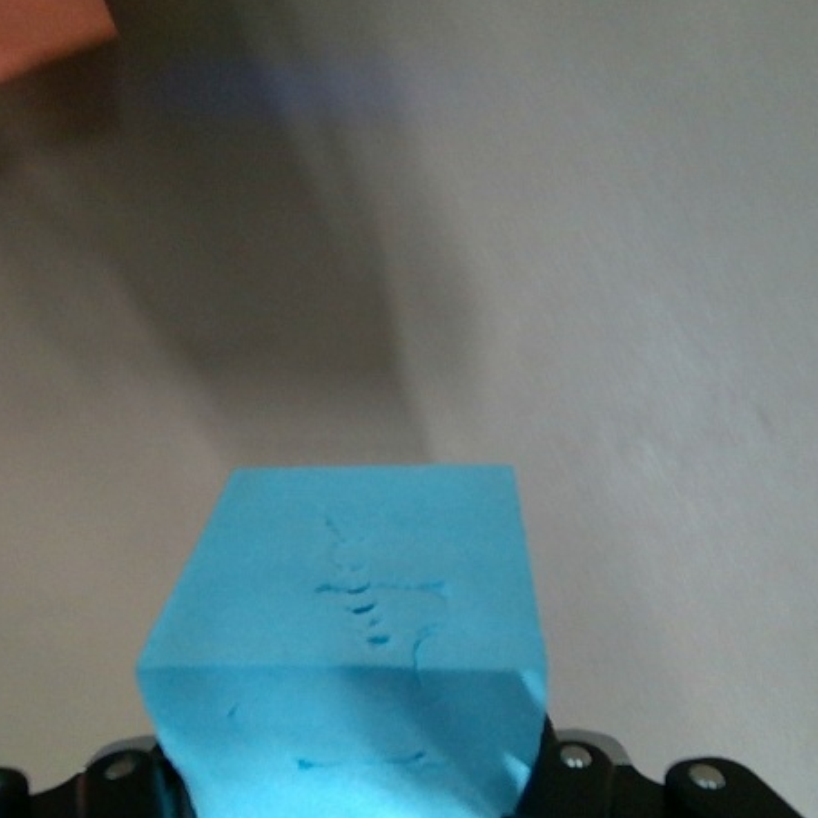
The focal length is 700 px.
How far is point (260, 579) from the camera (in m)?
0.114
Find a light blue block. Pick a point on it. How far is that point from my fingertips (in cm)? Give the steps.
Where the fingertips would meet: pixel (373, 684), depth ~ 16.4 cm
Light blue block: pixel (340, 670), depth ~ 9.8 cm
Ahead = object depth - fingertip depth = 9.8 - 16.4 = -6.6 cm
Right of the fingertips ~ 0.0 cm
Down from the fingertips ~ -2.6 cm
Straight-line distance = sqrt(ahead**2 + right**2 + down**2) = sqrt((-6.6)**2 + 0.0**2 + (-2.6)**2) = 7.1 cm
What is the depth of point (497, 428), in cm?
24.2
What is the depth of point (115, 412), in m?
0.249
